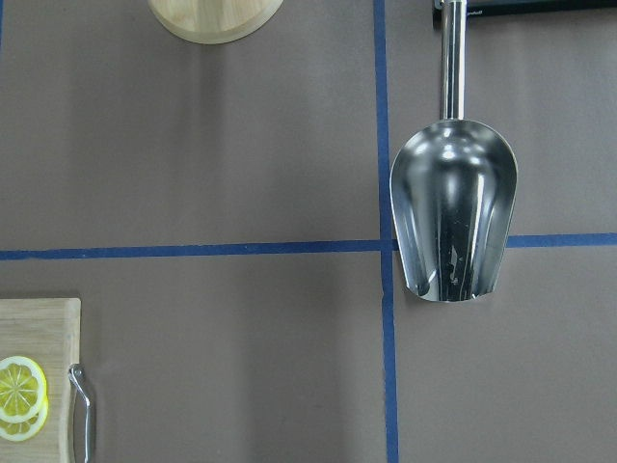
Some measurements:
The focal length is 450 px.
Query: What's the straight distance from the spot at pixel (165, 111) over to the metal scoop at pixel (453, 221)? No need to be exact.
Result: Approx. 0.29 m
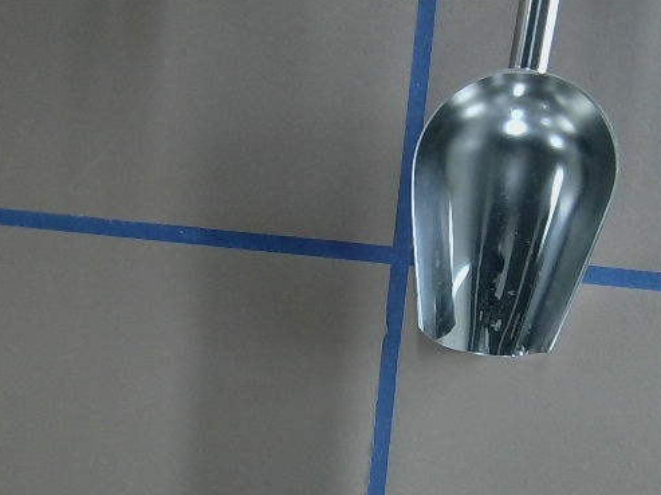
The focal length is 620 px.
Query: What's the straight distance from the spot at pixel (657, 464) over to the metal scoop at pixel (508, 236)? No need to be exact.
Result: Approx. 0.15 m
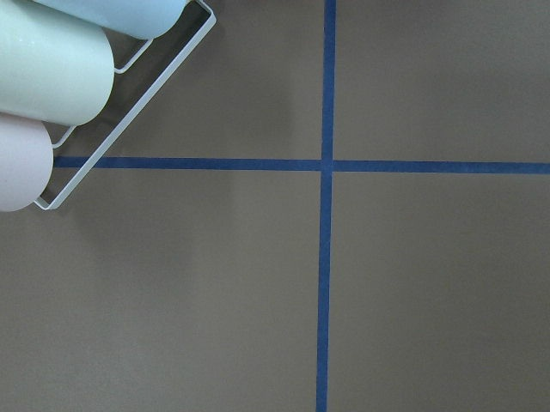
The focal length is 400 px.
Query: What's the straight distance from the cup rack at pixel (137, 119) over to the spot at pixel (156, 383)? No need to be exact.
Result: Approx. 0.24 m
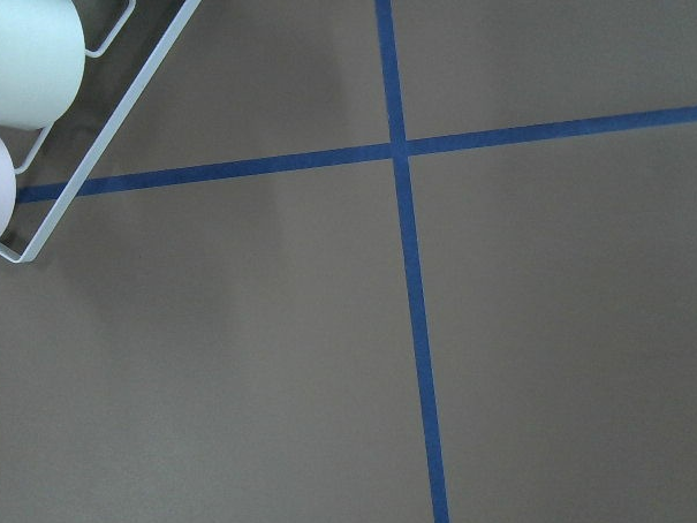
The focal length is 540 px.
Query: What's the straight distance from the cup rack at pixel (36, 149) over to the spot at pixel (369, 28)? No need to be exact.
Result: Approx. 0.22 m
